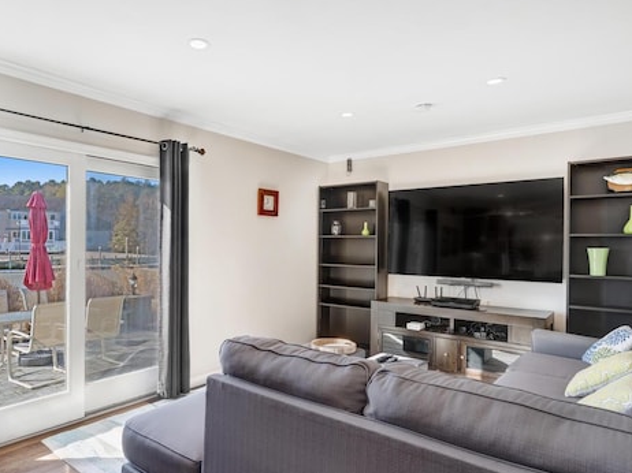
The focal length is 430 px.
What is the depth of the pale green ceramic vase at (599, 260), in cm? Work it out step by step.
Edge pixels: (597, 247), (597, 276)
Actual span: about 24.9 cm
Span in the image = 276 - 247 = 29 px
Distance = focal length * actual span / span in the image = 430 * 24.9 / 29 = 369.2 cm
